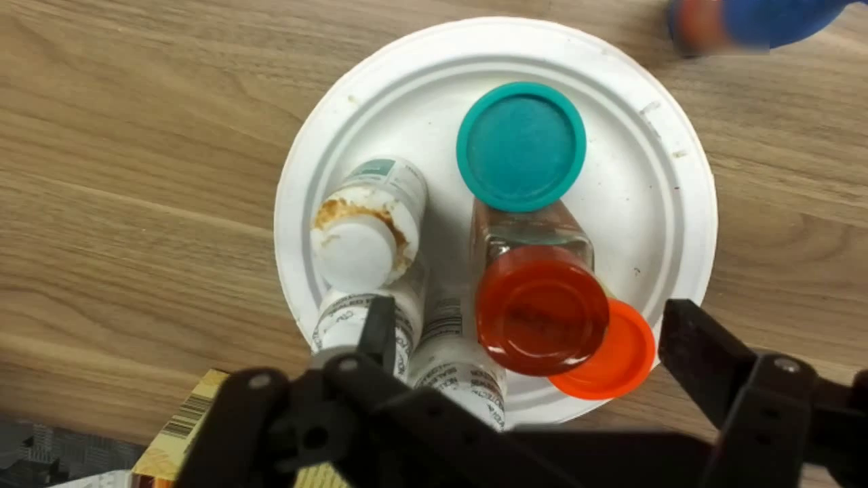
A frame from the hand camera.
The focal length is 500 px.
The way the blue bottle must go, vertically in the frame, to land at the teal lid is down.
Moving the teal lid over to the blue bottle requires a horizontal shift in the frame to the right.
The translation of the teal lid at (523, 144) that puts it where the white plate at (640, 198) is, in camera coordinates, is 3 inches right, 1 inch down and 2 inches forward.
